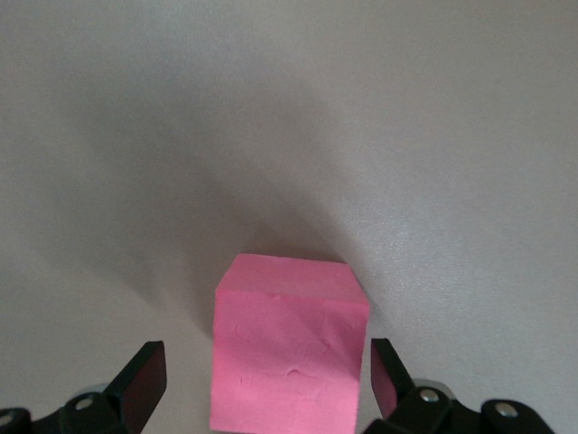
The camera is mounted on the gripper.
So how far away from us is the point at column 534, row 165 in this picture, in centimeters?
17.5

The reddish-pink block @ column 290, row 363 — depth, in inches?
5.2

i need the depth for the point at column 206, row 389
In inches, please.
7.8

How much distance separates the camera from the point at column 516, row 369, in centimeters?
19.2

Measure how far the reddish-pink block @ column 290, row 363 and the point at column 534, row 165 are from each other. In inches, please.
6.1

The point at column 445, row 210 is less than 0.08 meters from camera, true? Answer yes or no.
no

